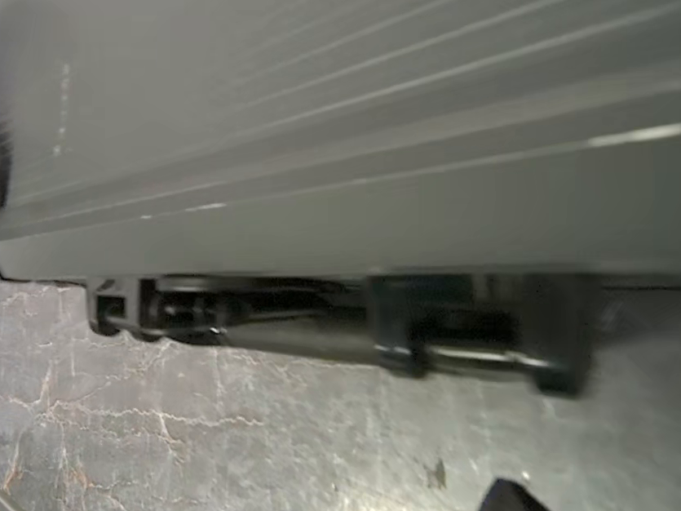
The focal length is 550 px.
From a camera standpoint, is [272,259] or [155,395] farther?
[155,395]

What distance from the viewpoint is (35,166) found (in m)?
0.163

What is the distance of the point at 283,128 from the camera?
0.336 ft

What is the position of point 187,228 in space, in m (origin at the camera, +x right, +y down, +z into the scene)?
(-0.034, -0.006, 0.116)

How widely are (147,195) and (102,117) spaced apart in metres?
0.035

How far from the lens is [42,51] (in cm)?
17.1

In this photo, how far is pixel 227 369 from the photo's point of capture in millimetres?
236

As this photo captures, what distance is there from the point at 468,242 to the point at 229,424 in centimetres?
17.4

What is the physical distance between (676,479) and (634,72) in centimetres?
10.8

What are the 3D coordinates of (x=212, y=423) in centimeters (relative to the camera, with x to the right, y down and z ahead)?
(-5.7, 6.8, 24.0)

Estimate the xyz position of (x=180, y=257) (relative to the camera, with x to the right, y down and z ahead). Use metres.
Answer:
(-0.036, 0.000, 0.120)

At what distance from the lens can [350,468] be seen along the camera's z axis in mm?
198

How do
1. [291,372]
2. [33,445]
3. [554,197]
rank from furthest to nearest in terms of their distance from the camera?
[33,445], [291,372], [554,197]

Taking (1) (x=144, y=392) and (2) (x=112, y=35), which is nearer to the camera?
(2) (x=112, y=35)

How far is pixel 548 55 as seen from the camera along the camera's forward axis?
0.258ft

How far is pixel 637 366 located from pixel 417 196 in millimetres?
93

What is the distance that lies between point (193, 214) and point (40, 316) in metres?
0.294

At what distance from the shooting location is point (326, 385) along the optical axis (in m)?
0.206

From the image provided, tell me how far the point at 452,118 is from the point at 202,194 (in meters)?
0.054

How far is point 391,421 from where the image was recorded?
190 millimetres

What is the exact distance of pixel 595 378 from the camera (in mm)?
159

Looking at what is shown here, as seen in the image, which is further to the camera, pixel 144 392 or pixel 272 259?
pixel 144 392

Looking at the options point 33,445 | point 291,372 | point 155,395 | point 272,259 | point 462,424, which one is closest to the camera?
point 272,259
